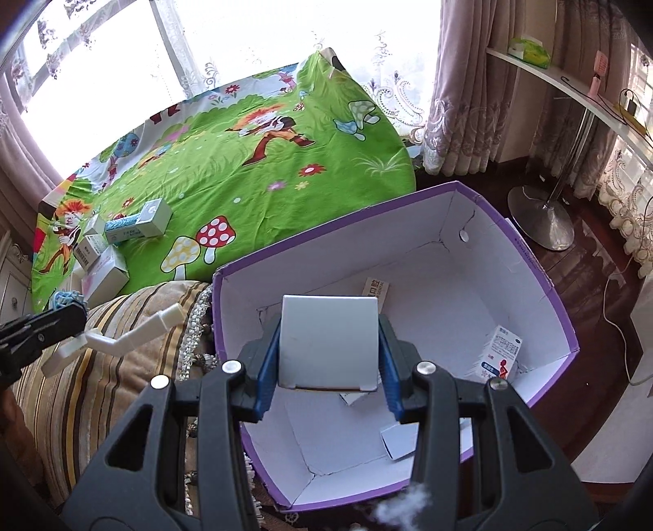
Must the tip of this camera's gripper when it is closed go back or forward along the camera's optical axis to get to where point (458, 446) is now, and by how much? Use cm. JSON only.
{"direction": "back", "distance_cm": 8.7}

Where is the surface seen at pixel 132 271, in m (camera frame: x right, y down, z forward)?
(-0.283, 0.026, 0.276)

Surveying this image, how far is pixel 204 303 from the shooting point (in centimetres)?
22.3

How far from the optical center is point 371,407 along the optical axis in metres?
0.243

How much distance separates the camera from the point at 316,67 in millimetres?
423

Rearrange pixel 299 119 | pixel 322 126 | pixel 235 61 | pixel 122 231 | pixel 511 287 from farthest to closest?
1. pixel 235 61
2. pixel 299 119
3. pixel 322 126
4. pixel 122 231
5. pixel 511 287

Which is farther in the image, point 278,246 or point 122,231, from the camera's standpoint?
point 122,231

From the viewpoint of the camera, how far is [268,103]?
52.1 centimetres

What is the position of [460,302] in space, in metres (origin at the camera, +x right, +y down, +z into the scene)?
(0.172, 0.065, 0.297)

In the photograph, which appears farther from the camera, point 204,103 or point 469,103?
point 469,103

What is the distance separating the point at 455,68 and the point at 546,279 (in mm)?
803

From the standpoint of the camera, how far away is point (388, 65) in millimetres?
720

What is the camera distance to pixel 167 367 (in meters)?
0.143

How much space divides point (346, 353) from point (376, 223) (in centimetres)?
19.9

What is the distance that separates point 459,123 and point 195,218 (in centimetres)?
95.5

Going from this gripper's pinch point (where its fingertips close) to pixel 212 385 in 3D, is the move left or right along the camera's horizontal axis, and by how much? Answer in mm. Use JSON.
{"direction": "left", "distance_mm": 39}

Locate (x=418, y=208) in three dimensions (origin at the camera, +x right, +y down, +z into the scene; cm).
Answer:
(10.2, -5.2, 27.7)

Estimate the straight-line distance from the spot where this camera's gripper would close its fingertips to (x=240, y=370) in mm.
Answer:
63

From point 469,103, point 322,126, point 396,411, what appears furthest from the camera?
point 469,103

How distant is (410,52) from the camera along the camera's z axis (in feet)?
2.208

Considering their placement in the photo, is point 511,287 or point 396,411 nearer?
point 396,411

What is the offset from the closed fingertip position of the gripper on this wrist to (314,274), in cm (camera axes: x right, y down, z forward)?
(-2.1, -1.1, 17.8)

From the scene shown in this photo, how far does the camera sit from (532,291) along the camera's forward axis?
19.9 cm

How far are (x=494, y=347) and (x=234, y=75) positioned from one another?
89.1 cm

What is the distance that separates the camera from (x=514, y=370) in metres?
0.223

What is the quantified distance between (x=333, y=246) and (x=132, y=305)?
220 millimetres

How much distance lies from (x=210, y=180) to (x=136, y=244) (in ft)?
0.525
